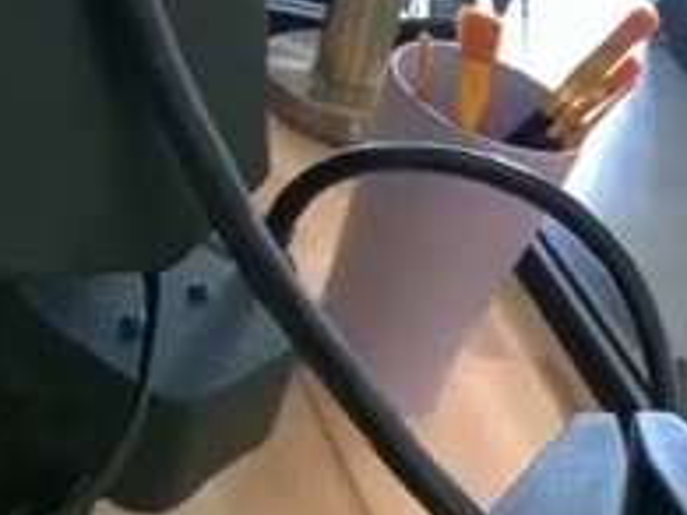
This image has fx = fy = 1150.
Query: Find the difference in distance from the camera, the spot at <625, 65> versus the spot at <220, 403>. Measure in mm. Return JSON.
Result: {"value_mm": 155}
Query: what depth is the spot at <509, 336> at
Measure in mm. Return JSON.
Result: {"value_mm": 527}
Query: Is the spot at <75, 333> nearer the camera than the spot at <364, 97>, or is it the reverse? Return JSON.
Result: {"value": "spot at <75, 333>"}
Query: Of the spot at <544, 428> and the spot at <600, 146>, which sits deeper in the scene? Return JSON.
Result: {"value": "spot at <600, 146>"}
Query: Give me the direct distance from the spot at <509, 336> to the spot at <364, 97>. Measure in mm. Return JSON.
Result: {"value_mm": 175}
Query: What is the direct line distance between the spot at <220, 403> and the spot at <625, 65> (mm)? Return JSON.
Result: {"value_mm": 221}
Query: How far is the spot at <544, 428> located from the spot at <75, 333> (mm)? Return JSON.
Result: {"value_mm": 285}
